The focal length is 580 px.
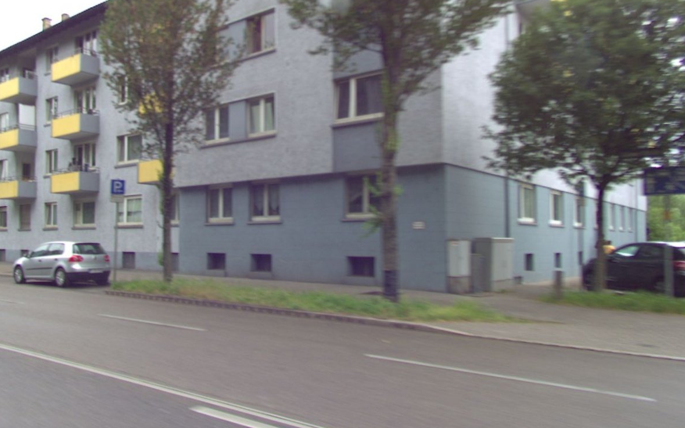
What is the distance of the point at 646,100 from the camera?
42.2 feet

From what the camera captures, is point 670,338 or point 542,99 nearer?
point 670,338

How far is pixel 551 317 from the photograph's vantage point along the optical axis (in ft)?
40.6

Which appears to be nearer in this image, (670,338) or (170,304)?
(670,338)

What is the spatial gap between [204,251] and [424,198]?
8594mm

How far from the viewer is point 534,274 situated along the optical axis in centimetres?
2151

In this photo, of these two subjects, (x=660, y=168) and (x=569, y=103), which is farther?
(x=660, y=168)

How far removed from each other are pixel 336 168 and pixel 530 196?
8447mm

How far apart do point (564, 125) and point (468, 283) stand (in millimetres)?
4543

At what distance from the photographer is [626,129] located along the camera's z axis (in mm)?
13824

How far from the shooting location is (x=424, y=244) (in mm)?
15900

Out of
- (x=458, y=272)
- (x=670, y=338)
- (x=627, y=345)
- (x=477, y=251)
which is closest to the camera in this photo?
(x=627, y=345)

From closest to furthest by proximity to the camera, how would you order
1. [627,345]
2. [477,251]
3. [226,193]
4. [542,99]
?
[627,345], [542,99], [477,251], [226,193]

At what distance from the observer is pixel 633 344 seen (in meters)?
9.66

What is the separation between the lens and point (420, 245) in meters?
15.9

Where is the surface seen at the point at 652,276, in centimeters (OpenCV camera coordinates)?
(650, 130, 1356)

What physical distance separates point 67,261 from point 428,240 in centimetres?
1109

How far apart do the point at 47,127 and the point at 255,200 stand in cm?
1651

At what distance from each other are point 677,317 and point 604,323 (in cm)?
218

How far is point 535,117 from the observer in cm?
1480

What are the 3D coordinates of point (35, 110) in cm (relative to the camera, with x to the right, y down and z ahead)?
(-1663, -551, 2944)

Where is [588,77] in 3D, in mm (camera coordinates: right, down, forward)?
(5065, -2778, 13193)

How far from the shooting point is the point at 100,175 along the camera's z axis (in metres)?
25.9
